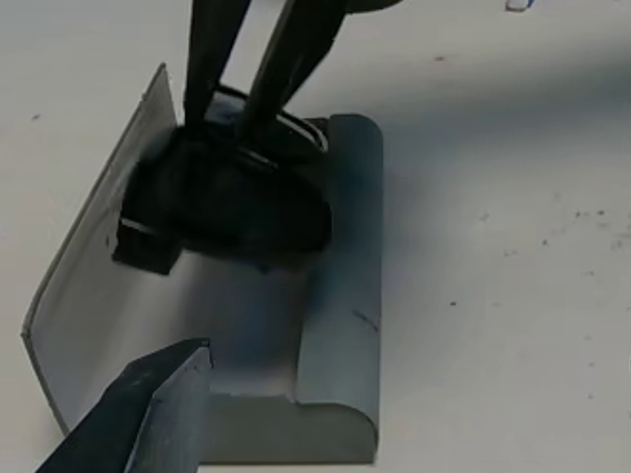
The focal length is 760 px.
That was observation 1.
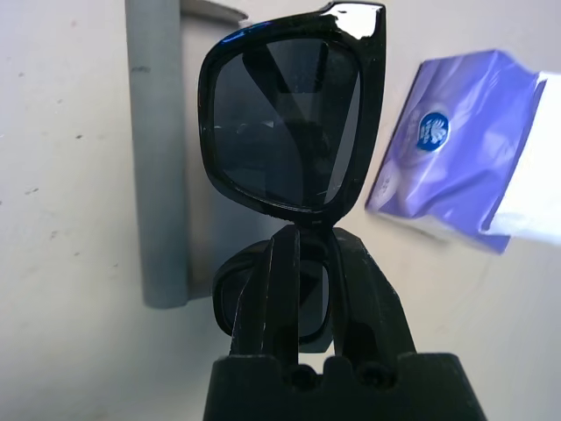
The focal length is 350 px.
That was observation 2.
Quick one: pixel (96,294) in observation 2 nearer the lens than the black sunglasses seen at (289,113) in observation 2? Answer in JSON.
{"answer": false}
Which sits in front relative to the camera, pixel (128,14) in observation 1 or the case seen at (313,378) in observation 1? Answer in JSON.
{"answer": "case seen at (313,378) in observation 1"}
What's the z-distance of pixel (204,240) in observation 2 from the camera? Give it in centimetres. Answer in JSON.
{"answer_cm": 20.2}
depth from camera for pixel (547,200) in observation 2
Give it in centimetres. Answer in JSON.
{"answer_cm": 21.3}
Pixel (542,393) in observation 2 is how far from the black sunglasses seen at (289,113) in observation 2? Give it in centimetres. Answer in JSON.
{"answer_cm": 67.1}
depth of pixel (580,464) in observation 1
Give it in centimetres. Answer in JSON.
{"answer_cm": 18.8}
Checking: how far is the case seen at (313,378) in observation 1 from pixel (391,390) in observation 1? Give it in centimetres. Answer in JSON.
{"answer_cm": 3.4}
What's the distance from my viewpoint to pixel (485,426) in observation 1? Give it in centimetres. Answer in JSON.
{"answer_cm": 20.2}
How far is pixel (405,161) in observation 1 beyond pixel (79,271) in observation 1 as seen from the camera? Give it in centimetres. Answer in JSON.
{"answer_cm": 10.6}
